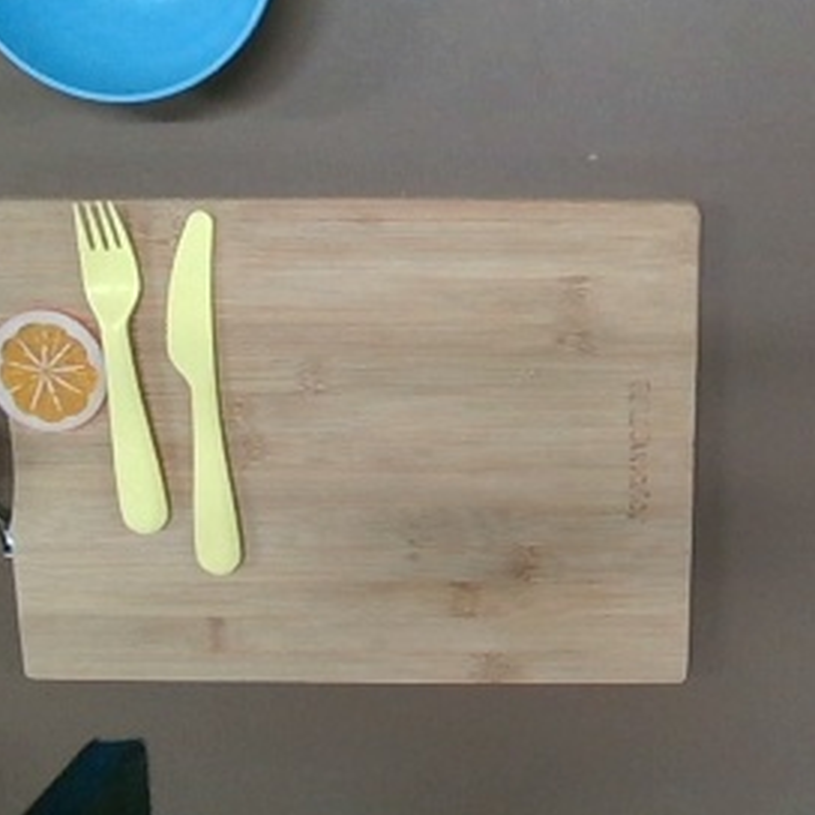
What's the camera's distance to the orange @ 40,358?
About 53.8 centimetres
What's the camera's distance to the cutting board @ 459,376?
About 54.3 centimetres
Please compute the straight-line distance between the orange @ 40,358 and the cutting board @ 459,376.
About 19.5 centimetres
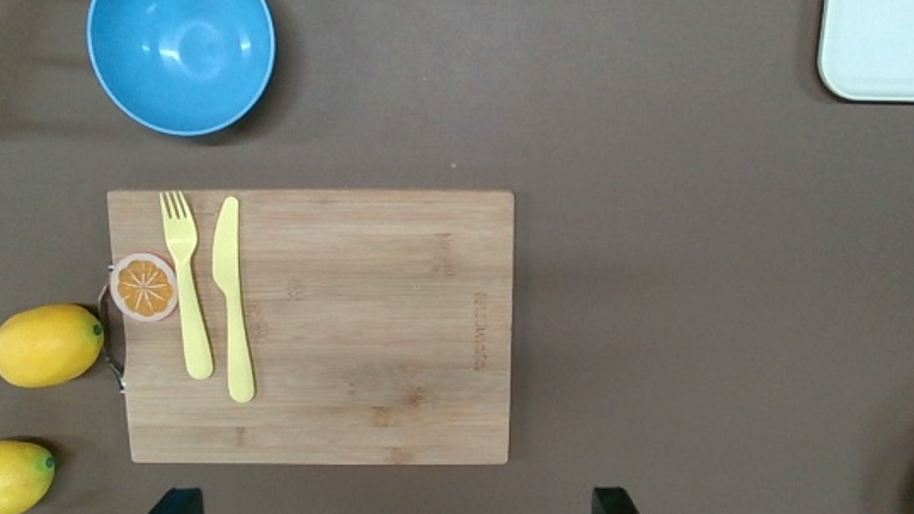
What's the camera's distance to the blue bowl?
About 50.6 centimetres
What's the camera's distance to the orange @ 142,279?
About 53.9 centimetres
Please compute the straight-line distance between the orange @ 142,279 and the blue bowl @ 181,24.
About 20.6 centimetres
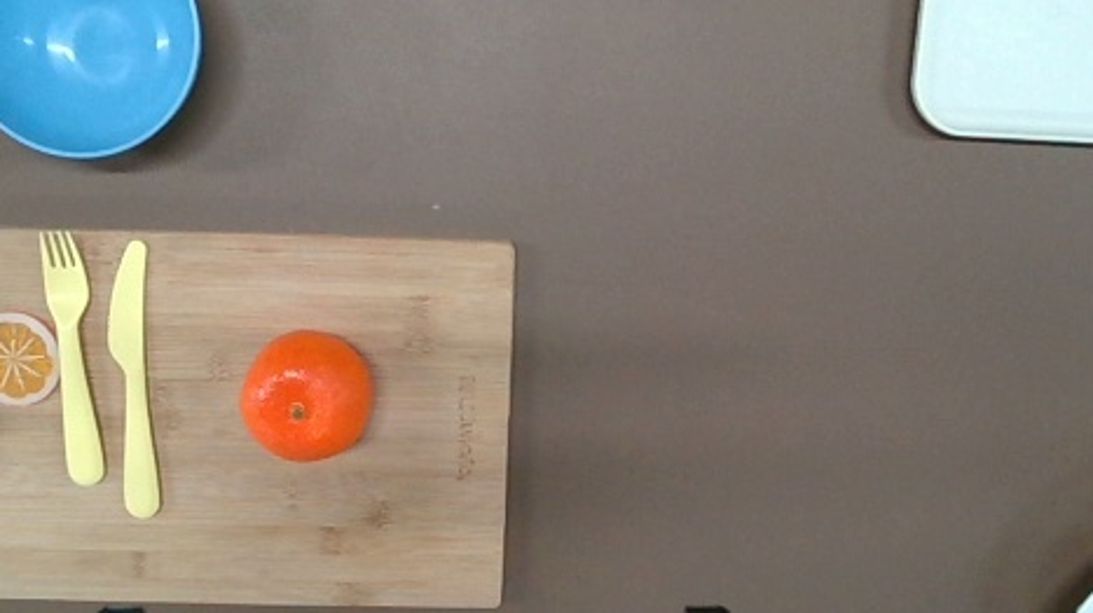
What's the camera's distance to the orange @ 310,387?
About 50.4 centimetres
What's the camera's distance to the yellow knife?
About 54.9 centimetres
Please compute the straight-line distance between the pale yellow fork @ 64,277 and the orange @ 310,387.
About 17.1 centimetres
